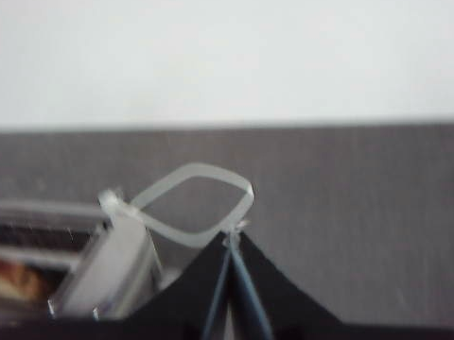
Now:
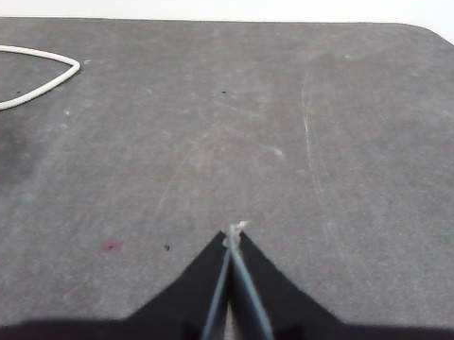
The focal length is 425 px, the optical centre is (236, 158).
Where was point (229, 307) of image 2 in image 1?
on the gripper
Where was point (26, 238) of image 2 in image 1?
out of view
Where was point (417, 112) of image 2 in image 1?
out of view
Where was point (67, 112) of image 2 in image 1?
hidden
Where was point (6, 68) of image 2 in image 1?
[211, 193]
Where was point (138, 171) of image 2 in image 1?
hidden
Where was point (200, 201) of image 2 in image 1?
out of view
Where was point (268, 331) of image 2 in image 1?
on the gripper
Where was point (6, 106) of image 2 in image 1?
hidden
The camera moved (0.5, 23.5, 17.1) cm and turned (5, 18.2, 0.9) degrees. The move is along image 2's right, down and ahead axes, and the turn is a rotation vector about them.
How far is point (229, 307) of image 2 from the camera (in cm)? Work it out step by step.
Match in image 1: it moves with the camera, so can't triangulate
Estimated depth ≈ 12.3 cm
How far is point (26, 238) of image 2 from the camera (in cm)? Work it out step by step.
Match in image 1: out of view, so can't triangulate
Estimated depth ≈ 28.6 cm
